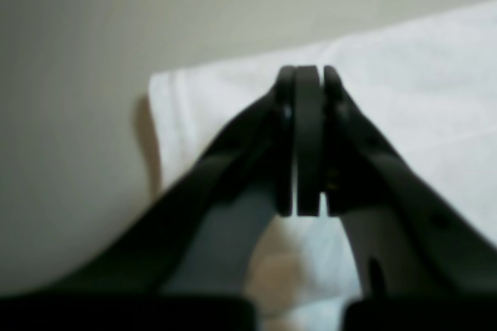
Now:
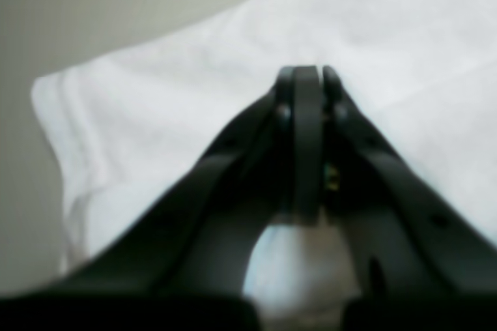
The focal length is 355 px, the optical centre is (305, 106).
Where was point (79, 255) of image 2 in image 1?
hidden
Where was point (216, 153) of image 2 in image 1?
on the gripper
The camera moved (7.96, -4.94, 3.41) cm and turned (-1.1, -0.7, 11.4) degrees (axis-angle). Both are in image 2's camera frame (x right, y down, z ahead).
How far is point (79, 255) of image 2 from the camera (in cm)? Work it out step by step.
Match in image 1: hidden, so can't triangulate
Depth ~ 15.8 cm
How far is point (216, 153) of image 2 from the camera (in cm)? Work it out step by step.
Match in image 1: it moves with the camera, so can't triangulate
Depth ~ 8.4 cm
